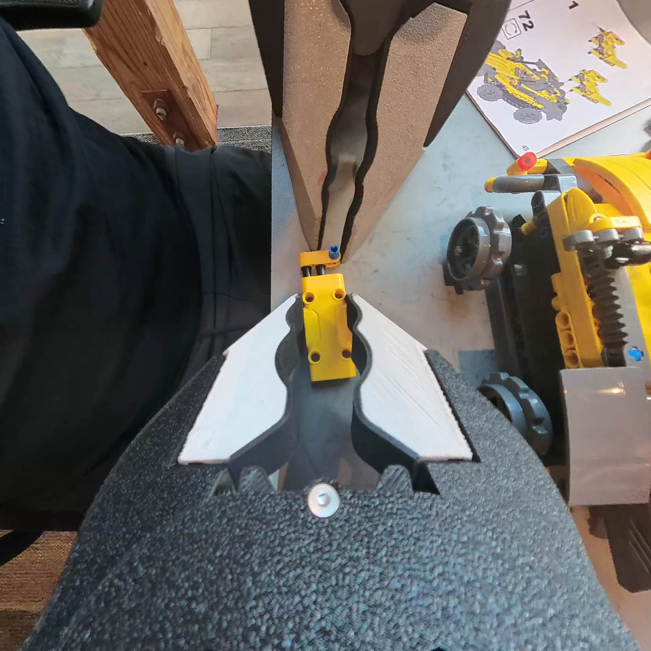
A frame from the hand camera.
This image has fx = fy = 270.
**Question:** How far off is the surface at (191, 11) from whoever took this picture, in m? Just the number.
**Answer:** 1.115

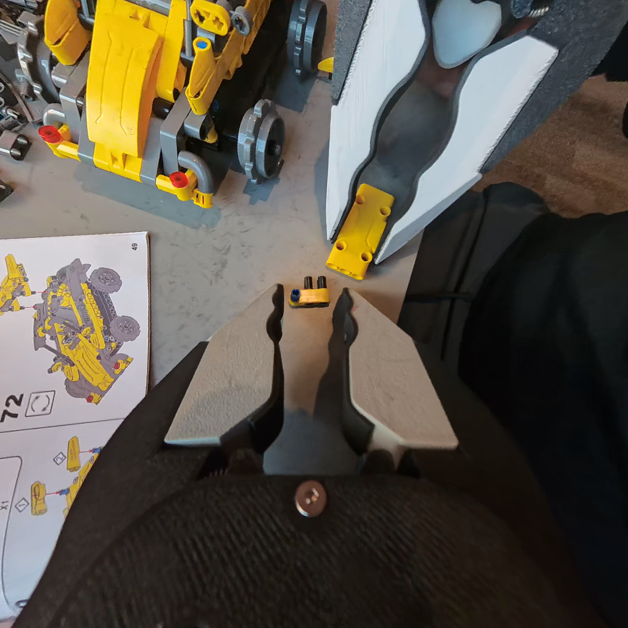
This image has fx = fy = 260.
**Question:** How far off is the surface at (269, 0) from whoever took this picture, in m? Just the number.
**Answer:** 0.146

